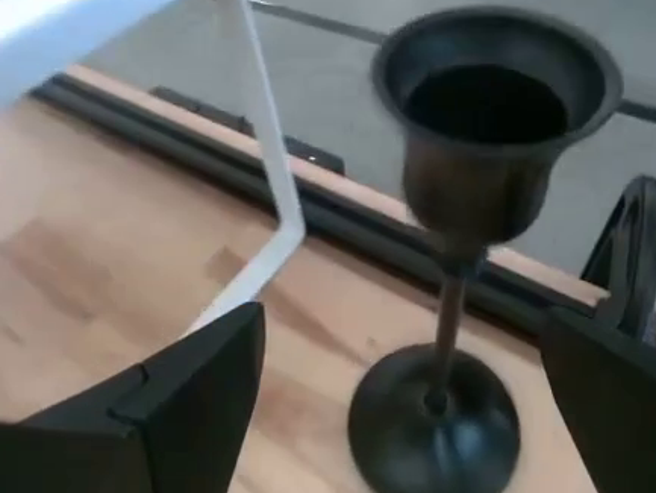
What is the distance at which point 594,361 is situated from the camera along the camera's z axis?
81 millimetres

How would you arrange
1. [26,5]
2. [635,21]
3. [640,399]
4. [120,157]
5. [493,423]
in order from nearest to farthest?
[640,399] < [26,5] < [493,423] < [120,157] < [635,21]

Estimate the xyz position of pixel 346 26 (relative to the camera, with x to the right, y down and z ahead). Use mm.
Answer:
(75, -867, 1930)

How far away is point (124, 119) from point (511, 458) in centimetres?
29.8

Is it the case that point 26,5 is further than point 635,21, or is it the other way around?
point 635,21

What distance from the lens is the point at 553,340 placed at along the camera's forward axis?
9.4 cm

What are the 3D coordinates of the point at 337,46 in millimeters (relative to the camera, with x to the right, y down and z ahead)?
(37, -749, 1836)

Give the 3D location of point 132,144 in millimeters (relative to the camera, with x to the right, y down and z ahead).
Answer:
(-128, -67, 333)

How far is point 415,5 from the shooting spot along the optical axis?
195.9cm

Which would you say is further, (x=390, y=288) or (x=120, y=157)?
(x=120, y=157)

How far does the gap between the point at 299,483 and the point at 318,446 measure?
1.5cm

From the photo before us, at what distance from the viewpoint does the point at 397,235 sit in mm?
237

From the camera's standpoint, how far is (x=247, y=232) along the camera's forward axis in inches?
10.79

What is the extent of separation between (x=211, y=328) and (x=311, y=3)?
2.209 m

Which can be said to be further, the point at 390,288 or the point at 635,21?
the point at 635,21

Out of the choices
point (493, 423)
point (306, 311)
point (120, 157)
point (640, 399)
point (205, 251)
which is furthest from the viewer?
point (120, 157)

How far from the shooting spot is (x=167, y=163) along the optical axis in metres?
0.318

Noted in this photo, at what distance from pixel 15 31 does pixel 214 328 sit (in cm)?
8.8

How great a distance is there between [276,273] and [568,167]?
133.8 cm

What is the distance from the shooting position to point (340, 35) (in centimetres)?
187.8

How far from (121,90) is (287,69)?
1.522m

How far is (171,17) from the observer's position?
6.831ft

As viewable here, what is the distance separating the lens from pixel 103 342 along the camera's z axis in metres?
0.242
